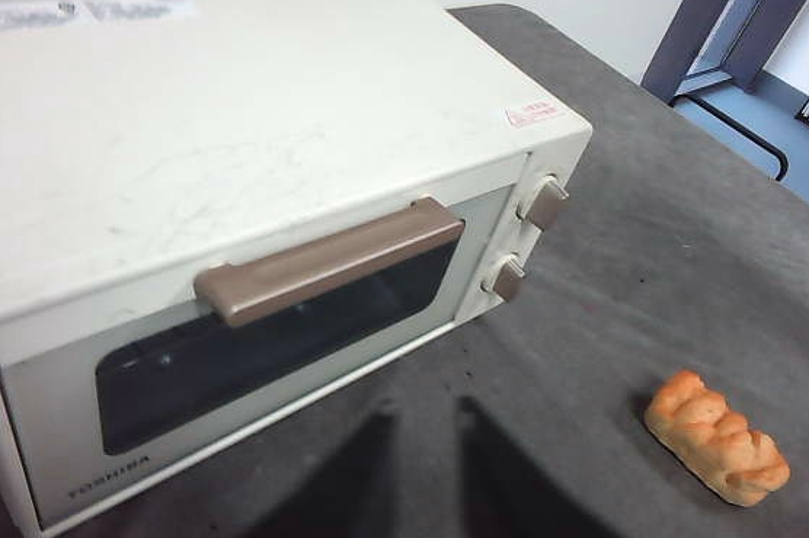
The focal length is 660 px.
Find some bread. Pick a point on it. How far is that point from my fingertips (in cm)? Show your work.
Where the fingertips would meet: pixel (433, 418), depth: about 12.3 cm
Bread: pixel (719, 438), depth: about 48.9 cm
Forward = object depth - fingertip depth = 48.9 - 12.3 = 36.6 cm
Right of the fingertips: about 21.3 cm
Down from the fingertips: about 10.2 cm
Distance = sqrt(forward^2 + right^2 + down^2) = sqrt(36.6^2 + 21.3^2 + 10.2^2) = 43.6 cm
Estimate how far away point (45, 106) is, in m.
0.305
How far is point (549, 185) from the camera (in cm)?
44.1
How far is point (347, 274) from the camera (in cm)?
30.3
